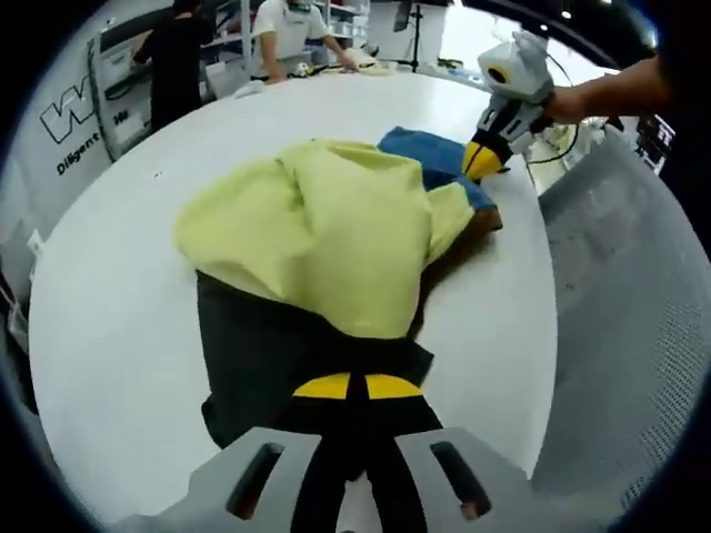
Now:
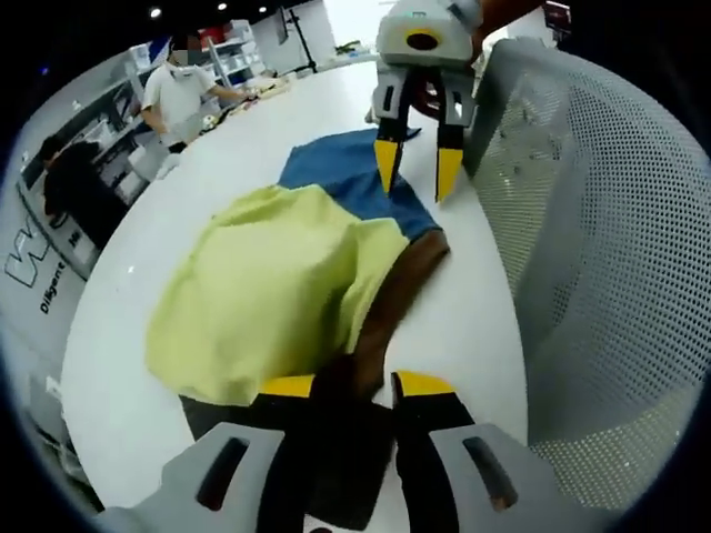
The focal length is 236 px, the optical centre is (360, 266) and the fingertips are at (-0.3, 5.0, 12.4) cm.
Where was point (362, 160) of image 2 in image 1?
[451, 163]
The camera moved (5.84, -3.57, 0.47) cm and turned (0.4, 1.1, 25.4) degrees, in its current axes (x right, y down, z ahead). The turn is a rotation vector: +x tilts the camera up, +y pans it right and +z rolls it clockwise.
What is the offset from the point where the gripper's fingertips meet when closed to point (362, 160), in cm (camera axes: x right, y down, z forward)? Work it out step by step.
Match in image 1: (451, 163)
Lens distortion: too large to triangulate
Depth by eye ≈ 26.4 cm
Right of the camera ≈ 0.3 cm
Down from the camera ≈ -12.7 cm
From the fingertips = (right, down, depth) - fingertips = (0.3, -12.7, 26.4) - (-0.3, 5.0, 12.4) = (0.6, -17.7, 14.0) cm
Would the fingertips close on that exact spot? no
